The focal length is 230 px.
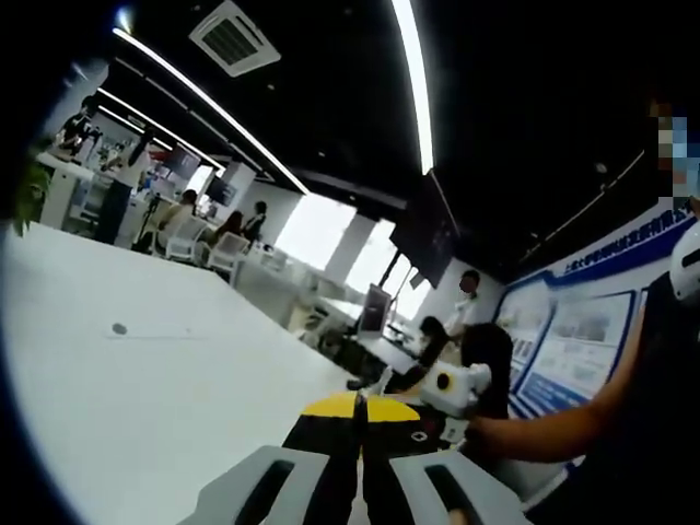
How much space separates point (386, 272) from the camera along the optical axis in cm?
109.0

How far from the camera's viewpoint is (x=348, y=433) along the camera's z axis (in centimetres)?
7.1

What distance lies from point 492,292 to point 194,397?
4.47 m

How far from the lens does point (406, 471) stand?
4.8 cm

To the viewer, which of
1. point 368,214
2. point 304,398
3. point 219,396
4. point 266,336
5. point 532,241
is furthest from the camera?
point 368,214

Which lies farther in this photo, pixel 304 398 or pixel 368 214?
pixel 368 214

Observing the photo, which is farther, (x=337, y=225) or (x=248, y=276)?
(x=337, y=225)

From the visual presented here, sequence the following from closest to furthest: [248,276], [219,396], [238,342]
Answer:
[219,396] → [238,342] → [248,276]

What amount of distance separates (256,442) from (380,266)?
4.35m

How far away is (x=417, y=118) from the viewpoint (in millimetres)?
1484

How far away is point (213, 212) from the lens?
2.92 meters

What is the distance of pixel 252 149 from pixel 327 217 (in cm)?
245.5

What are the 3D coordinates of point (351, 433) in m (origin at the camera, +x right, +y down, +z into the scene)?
(-0.004, 0.055, 0.071)

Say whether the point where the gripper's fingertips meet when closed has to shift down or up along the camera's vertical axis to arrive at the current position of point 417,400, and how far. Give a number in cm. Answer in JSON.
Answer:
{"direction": "down", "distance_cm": 12.1}

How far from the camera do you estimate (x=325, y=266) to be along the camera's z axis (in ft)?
15.61

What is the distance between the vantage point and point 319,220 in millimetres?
4964

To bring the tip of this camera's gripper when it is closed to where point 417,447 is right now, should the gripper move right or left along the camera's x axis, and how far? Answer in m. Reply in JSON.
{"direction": "right", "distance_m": 0.022}

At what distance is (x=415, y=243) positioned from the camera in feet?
3.06

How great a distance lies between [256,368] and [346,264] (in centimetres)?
420.6

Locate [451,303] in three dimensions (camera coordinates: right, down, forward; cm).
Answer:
(166.0, 38.8, 407.9)

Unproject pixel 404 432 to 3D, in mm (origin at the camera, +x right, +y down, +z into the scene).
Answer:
(16, 57, 74)

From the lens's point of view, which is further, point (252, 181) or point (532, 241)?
point (252, 181)

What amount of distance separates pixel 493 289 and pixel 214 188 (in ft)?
16.34

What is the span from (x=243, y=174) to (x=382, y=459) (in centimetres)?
627.1

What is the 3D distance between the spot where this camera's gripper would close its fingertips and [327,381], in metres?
0.62

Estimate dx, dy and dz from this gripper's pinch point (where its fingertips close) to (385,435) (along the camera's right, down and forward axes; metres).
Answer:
(0.011, 0.006, -0.052)

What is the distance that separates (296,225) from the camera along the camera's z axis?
502.5cm
